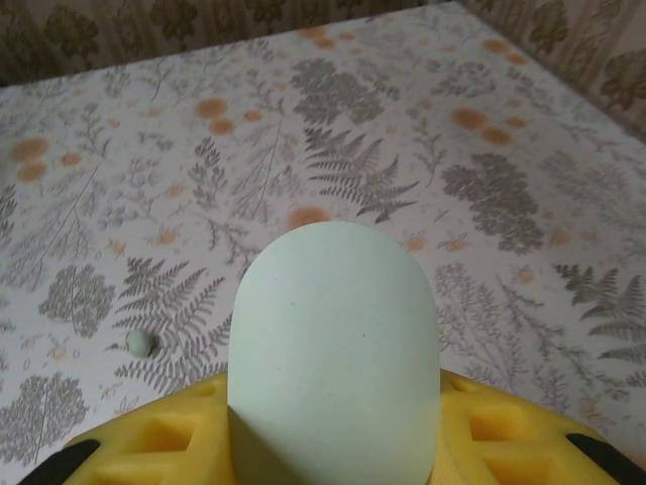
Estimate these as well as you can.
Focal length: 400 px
Q1. camera distance: pixel column 66, row 342 less than pixel column 398, row 188? Yes or no?
A1. Yes.

Q2. Where along the depth axis is pixel column 354, row 214, counting from the camera in cm? Number only.
A2. 37.4

Q3. What's the camera depth reading for pixel column 415, row 256 in cm? Number only.
A3. 34.5

